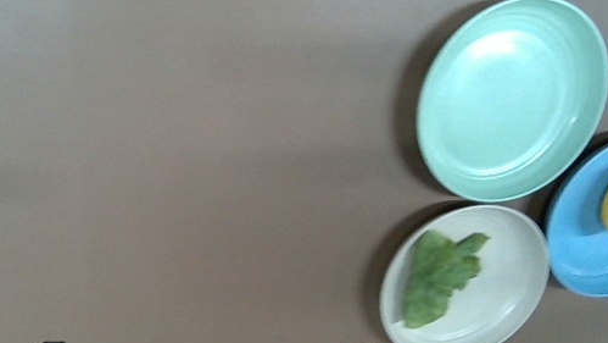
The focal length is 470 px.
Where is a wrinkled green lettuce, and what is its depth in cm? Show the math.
Location: (445, 264)
Edges: (410, 273), (466, 285)
Apparent span = sqrt((466 - 410)**2 + (285 - 273)**2) = 57 px
Actual span ~ 5.9 cm
Depth = focal length * actual span / apparent span = 470 * 5.9 / 57 = 48.6 cm
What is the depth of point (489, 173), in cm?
49.3
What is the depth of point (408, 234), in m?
0.515
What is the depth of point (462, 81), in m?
0.454
